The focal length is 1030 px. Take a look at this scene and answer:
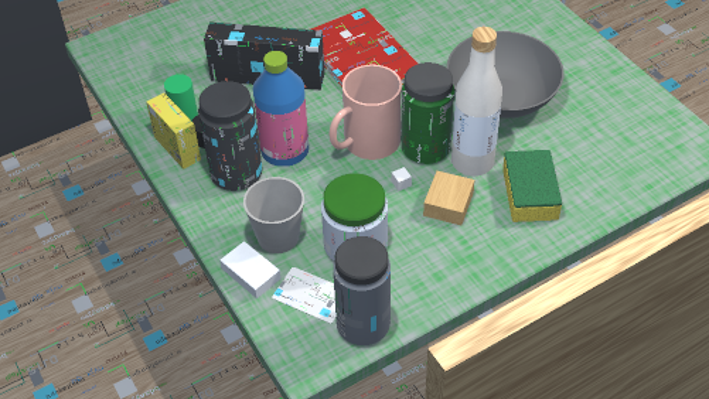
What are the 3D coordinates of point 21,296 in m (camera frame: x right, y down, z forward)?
(-0.739, 0.215, 2.300)

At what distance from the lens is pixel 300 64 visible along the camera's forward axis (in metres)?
1.498

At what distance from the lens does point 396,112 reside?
1395 millimetres

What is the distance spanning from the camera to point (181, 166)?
143.5 cm

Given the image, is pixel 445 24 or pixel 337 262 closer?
pixel 337 262

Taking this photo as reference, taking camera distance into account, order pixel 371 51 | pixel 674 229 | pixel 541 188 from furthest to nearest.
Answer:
pixel 371 51, pixel 541 188, pixel 674 229

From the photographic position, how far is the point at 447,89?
1.336 metres

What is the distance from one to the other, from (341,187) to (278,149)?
167mm

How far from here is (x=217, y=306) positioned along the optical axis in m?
2.272

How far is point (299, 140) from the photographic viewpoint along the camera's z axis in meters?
1.411

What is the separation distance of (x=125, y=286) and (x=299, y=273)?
1.093 metres

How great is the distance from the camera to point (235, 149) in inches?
52.80

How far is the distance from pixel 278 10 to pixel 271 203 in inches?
17.30

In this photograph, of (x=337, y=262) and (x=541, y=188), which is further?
(x=541, y=188)

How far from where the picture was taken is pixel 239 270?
129.8 cm

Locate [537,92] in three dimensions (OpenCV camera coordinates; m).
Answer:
(0.269, -0.157, 1.507)

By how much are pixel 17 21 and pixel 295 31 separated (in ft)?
3.585
